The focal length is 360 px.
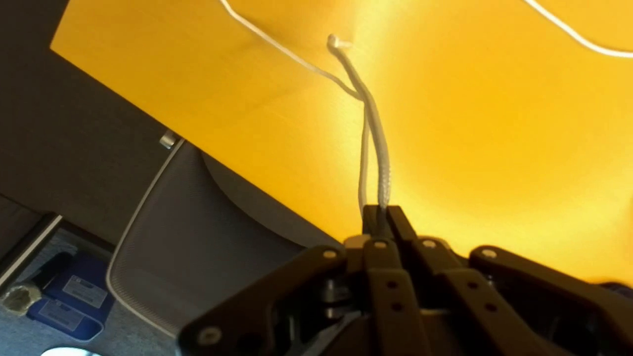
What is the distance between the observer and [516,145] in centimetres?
54.3

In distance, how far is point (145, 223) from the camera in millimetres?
496

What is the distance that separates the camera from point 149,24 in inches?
18.21

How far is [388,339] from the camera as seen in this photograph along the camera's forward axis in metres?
0.075

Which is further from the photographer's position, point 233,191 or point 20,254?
point 20,254

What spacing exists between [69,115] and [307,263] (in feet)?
5.995

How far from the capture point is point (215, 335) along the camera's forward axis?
0.277ft

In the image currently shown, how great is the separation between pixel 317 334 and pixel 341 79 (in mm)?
425

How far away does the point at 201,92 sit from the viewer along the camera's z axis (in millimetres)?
514

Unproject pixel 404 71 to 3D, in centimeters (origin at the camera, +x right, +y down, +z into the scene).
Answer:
(11.6, -14.6, 48.6)

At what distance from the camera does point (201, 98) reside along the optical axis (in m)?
0.519

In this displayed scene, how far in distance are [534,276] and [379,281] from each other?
48mm

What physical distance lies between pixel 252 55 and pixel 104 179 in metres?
1.602

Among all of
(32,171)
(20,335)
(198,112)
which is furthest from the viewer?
(20,335)

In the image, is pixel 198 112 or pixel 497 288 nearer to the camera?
pixel 497 288

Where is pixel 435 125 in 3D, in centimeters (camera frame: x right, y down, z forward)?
(17.2, -7.9, 53.0)

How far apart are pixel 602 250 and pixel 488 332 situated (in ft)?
2.499

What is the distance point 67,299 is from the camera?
6.192 ft

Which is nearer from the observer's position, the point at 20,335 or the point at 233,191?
the point at 233,191

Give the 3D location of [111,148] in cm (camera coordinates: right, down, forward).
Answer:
(-94.2, -14.3, 165.6)

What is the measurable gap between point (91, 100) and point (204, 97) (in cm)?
129.4

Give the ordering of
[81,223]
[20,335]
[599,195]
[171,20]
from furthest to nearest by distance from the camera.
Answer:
[20,335] → [81,223] → [599,195] → [171,20]

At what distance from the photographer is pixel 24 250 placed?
1.782 m
